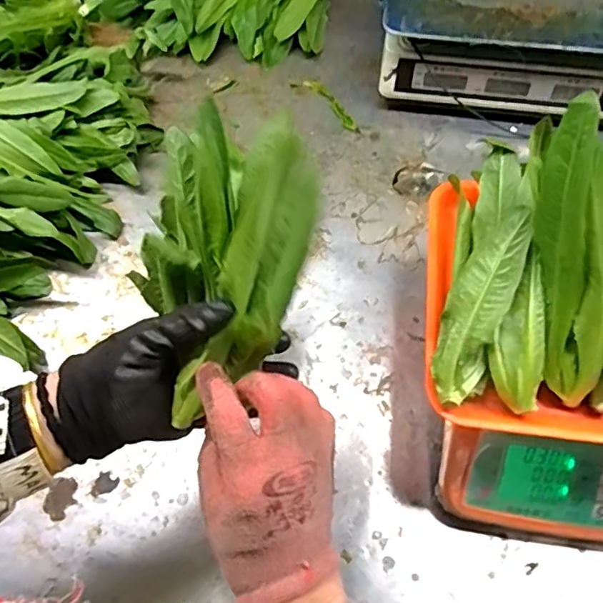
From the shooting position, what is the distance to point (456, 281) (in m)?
0.42

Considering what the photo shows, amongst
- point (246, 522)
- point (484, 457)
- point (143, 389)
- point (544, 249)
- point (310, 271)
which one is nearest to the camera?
point (246, 522)

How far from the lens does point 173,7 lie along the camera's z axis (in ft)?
2.55

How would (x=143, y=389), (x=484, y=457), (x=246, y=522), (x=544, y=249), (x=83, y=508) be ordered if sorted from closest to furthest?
(x=246, y=522), (x=143, y=389), (x=544, y=249), (x=484, y=457), (x=83, y=508)

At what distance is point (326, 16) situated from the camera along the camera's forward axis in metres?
0.81

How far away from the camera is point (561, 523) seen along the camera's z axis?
459 mm

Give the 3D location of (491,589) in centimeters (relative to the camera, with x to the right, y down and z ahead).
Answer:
(15.8, 24.1, 46.3)

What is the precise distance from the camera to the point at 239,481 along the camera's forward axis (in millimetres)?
300

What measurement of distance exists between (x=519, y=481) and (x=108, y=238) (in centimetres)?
50.4

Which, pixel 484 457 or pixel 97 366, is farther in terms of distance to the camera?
pixel 484 457

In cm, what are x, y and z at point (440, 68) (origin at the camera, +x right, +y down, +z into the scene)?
(16.8, -28.2, 67.2)

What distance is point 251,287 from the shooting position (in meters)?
0.35

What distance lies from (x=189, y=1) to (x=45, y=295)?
45.5cm

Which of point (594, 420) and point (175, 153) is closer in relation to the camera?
point (175, 153)

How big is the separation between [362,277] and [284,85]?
0.32 meters

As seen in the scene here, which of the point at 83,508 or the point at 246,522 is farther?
the point at 83,508

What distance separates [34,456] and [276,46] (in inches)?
25.28

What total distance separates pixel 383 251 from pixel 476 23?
0.990ft

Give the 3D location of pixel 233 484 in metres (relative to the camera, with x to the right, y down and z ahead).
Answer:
(-0.037, 0.099, 0.301)

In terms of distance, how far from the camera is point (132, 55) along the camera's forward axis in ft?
2.38

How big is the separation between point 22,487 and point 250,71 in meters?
0.62

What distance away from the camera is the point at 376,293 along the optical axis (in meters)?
0.60

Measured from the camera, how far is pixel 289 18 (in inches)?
30.70
